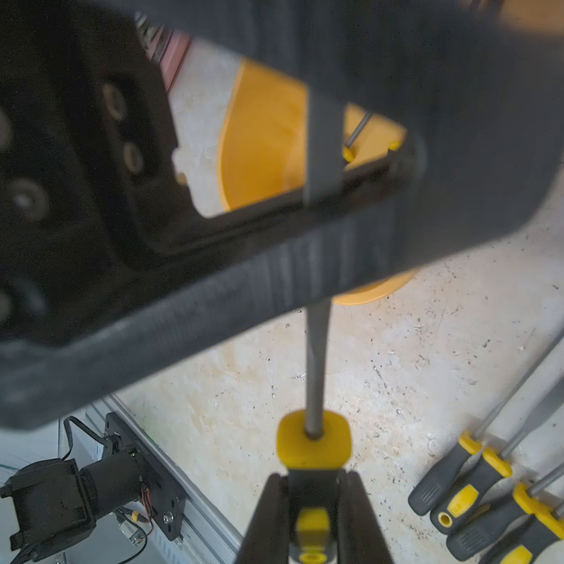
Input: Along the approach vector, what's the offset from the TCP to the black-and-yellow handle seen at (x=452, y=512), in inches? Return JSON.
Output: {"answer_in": 2}
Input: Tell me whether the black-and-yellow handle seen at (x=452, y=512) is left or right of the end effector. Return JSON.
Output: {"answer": "right"}
